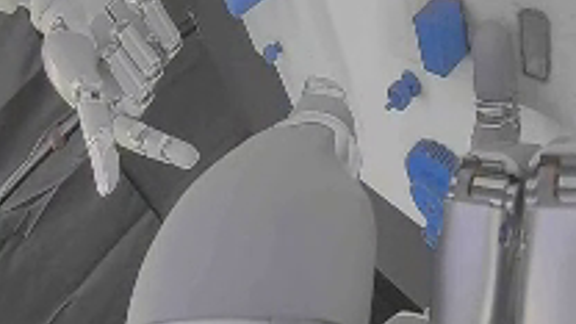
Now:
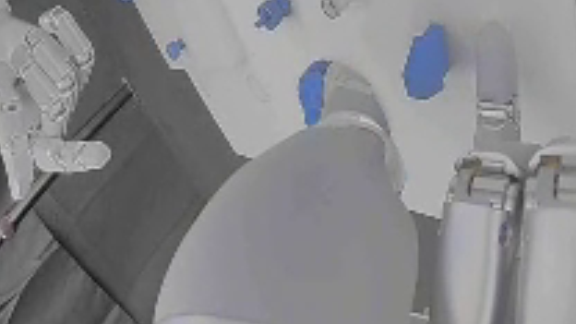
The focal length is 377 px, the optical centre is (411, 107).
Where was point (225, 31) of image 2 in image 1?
[339, 71]
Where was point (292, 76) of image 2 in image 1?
[403, 137]
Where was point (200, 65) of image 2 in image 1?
[299, 78]
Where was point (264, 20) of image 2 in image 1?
[394, 102]
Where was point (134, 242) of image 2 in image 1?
hidden
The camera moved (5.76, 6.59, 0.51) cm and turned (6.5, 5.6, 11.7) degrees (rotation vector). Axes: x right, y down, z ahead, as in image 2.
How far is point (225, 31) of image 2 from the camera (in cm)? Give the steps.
In image 1: (339, 71)
Lens distortion: too large to triangulate
Depth by eye ~ 25.0 cm
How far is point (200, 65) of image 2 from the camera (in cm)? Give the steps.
In image 1: (299, 78)
Lens distortion: too large to triangulate
Depth by eye ~ 28.9 cm
